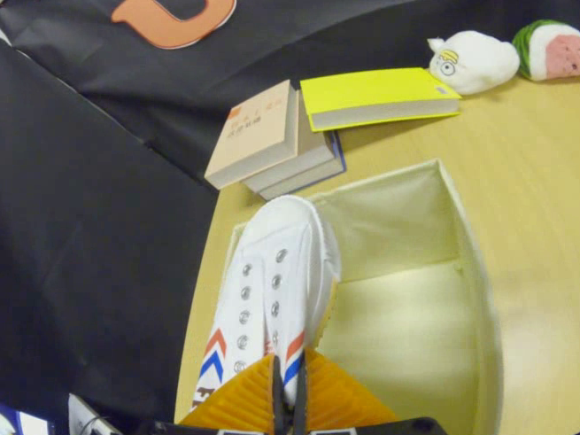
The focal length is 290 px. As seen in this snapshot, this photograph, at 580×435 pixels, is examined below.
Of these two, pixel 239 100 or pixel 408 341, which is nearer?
pixel 408 341

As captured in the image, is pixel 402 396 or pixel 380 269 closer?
pixel 402 396

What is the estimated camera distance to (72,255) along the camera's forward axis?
1.986 feet

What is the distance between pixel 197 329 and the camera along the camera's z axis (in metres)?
0.45

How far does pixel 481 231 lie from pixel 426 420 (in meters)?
0.31

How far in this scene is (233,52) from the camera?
61.9cm

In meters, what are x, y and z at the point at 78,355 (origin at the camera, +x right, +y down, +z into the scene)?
(-0.608, 0.437, 0.542)

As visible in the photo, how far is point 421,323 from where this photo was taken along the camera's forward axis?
0.27 metres

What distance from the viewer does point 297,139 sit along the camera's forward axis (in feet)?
1.37

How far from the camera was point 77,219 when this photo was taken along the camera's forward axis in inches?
24.86

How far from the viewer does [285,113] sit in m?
0.44

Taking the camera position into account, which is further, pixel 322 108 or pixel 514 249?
pixel 322 108

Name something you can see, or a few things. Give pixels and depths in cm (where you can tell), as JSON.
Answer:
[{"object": "yellow book", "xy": [378, 97], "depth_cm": 41.7}, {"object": "worktop", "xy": [566, 174]}, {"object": "open storage box", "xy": [476, 265]}, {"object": "white shoe", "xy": [267, 290]}]

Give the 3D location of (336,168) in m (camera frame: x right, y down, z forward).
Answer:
(0.078, -0.094, 0.467)

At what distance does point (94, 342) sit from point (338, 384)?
83.3 centimetres

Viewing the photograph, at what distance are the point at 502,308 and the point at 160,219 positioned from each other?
0.90 meters

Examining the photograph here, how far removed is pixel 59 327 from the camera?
0.53m

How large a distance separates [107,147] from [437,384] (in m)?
0.98
